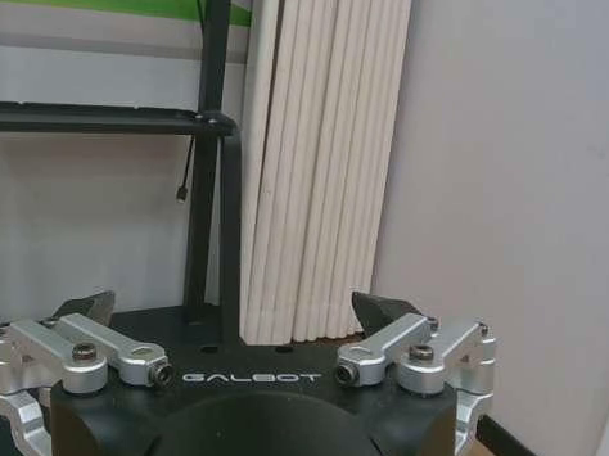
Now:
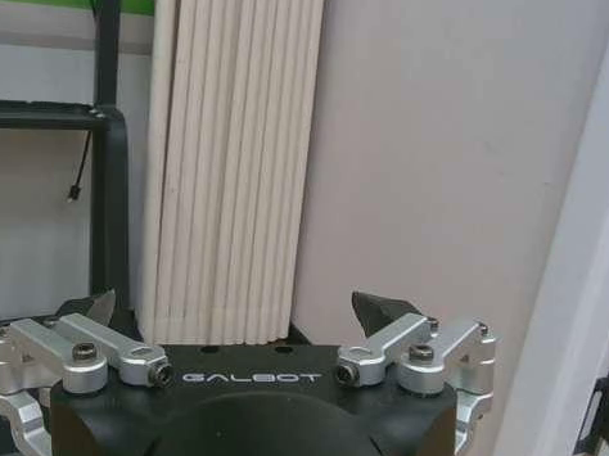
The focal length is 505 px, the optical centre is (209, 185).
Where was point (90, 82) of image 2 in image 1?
[194, 89]
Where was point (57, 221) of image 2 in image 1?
[153, 220]
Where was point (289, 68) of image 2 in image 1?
[378, 75]
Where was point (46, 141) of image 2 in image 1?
[148, 145]
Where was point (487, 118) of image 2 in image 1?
[593, 123]
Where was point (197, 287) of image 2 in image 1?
[287, 281]
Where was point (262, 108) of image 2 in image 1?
[352, 113]
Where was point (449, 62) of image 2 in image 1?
[550, 71]
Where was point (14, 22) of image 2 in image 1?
[125, 33]
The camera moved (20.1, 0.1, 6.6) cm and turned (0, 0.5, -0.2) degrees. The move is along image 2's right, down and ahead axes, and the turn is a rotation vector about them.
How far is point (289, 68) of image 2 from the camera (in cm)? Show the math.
Same point in image 1: (378, 75)
Lens distortion: small
Corrected for the turn = (378, 75) rotated by (0, -0.5, 0.2) degrees = (373, 76)
Parallax in x = 373 − 289 = 84 px
Pixels from centre = 373 − 209 = 164 px
Depth = (focal length × move right − pixels from centre × move ahead) ÷ parallax = (505 × 20.1 − 164 × 6.6) ÷ 84 = (10150.5 − 1082.4) ÷ 84 = 9068.1 ÷ 84 = 108.0 cm
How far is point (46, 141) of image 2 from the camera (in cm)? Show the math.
Same point in image 1: (148, 145)
Lens distortion: small
Corrected for the turn = (148, 145) rotated by (0, -0.5, 0.2) degrees = (144, 145)
Parallax in x = 144 − 46 = 98 px
Pixels from centre = 144 − 209 = -65 px
Depth = (focal length × move right − pixels from centre × move ahead) ÷ parallax = (505 × 20.1 − (-65) × 6.6) ÷ 98 = (10150.5 − (-429)) ÷ 98 = 10579.5 ÷ 98 = 108.0 cm
